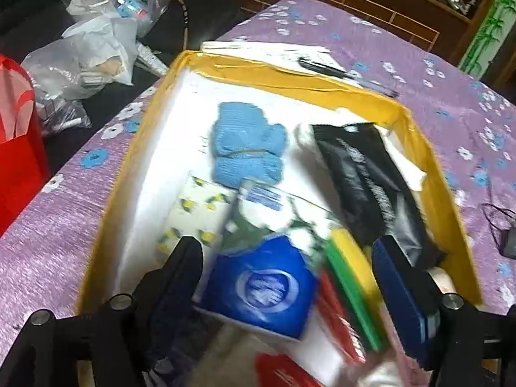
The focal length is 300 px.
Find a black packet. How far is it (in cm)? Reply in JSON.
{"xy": [371, 183], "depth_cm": 19.6}
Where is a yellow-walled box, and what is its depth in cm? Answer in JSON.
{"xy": [433, 158], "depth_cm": 24.7}
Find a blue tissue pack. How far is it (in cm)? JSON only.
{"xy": [260, 289], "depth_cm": 12.7}
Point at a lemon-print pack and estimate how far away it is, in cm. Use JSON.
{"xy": [199, 215], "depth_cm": 16.2}
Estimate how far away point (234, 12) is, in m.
1.039
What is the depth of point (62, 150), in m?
0.545
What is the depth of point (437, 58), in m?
0.576
